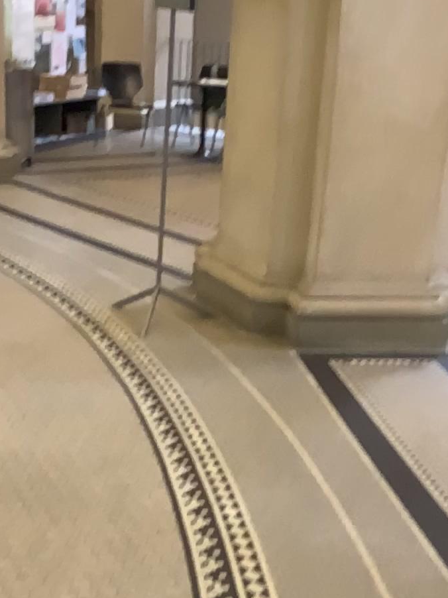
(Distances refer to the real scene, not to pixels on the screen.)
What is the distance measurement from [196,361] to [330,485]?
1.23 metres

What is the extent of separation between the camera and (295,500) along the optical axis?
3.28 metres

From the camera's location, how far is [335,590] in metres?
2.78

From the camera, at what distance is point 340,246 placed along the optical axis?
15.6 ft

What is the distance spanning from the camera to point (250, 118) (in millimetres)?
4963

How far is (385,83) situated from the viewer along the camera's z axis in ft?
15.1

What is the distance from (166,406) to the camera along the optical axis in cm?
396

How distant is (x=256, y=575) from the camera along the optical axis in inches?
111

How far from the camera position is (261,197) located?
4.96 m

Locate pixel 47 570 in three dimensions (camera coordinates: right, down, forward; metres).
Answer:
(-0.48, 0.73, 2.78)

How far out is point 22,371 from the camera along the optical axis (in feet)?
13.9

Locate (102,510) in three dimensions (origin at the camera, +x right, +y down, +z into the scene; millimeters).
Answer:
(-369, 640, 3136)

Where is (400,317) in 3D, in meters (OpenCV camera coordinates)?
(0.80, 0.08, 4.84)
